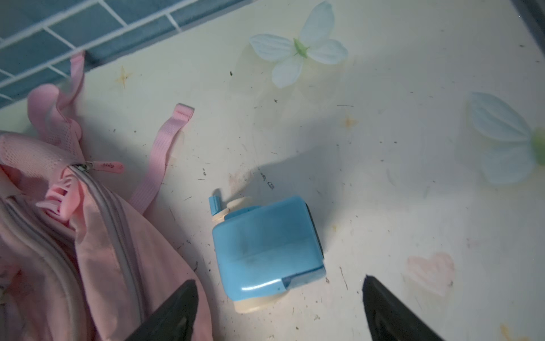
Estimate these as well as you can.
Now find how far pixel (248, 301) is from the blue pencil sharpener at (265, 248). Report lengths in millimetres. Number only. 39
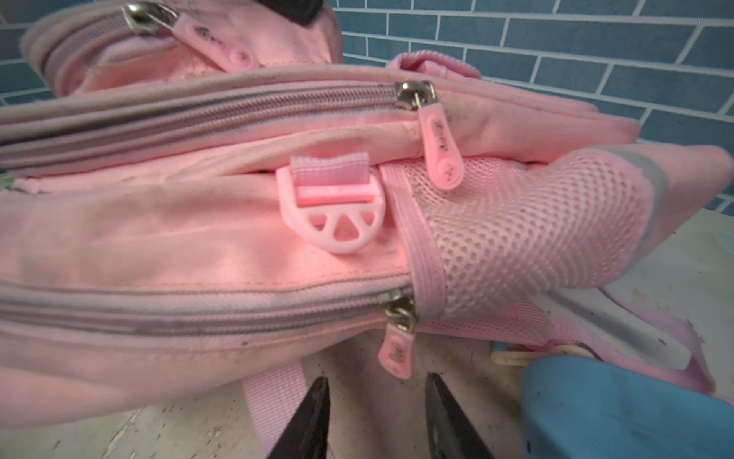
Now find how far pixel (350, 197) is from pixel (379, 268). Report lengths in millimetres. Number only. 26
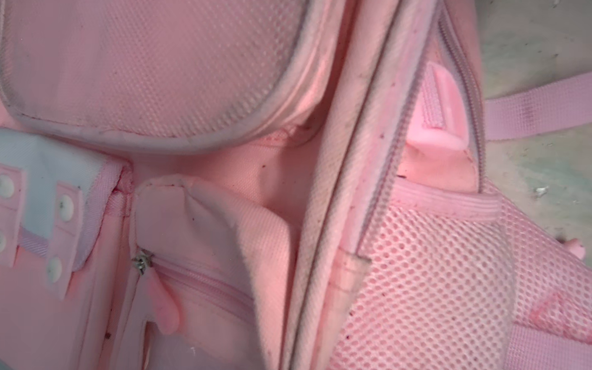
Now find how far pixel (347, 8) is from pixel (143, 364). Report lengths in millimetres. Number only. 143
